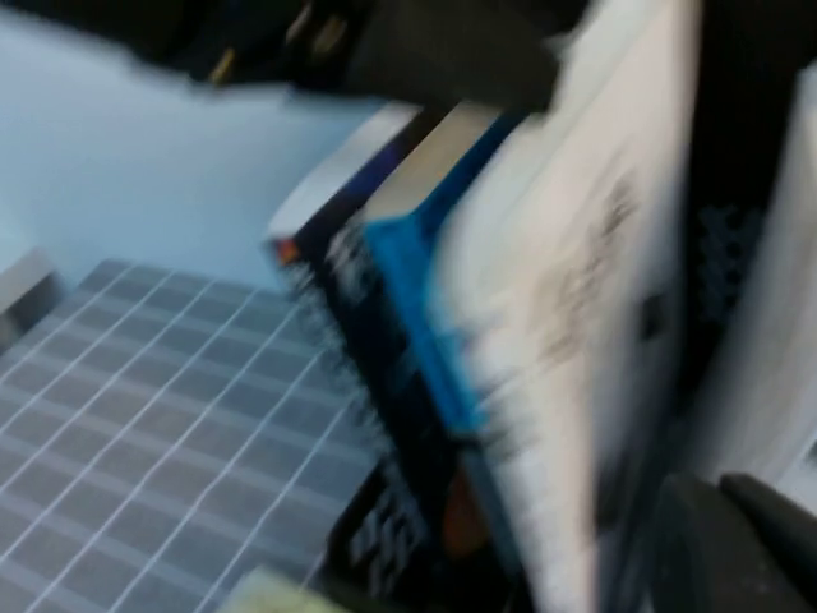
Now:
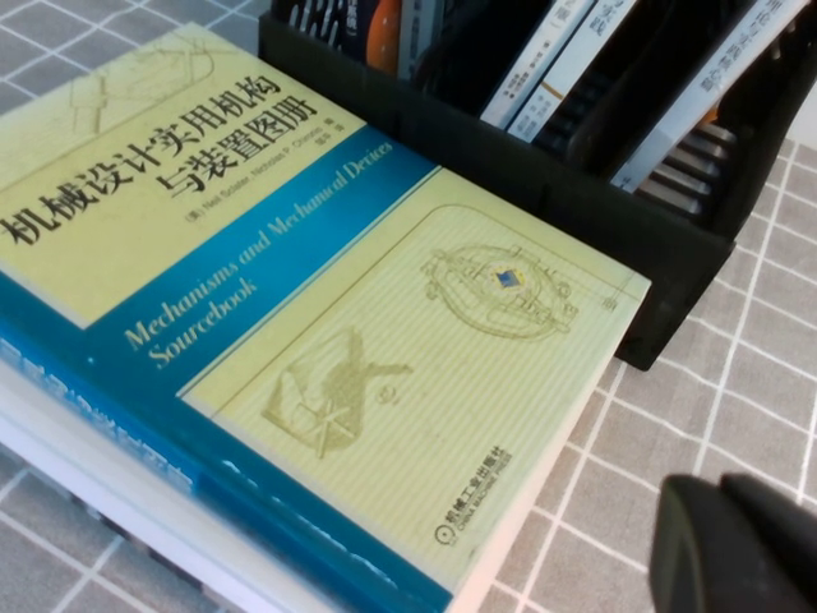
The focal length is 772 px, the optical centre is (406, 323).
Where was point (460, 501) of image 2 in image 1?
out of view
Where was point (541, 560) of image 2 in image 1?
out of view
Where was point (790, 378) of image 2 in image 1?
out of view
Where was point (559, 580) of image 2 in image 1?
out of view
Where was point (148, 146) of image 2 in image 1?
out of view
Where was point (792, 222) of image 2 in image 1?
out of view
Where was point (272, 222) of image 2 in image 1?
out of view
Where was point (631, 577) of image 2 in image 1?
out of view
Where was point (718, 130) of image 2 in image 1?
out of view
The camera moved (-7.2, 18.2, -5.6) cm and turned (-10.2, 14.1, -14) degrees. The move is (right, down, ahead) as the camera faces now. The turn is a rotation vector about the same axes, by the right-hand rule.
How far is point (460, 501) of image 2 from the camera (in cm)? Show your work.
Same point in image 1: out of view, so can't triangulate
Depth ≈ 25.8 cm
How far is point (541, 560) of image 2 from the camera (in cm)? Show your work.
Same point in image 1: out of view, so can't triangulate
Depth ≈ 32.3 cm
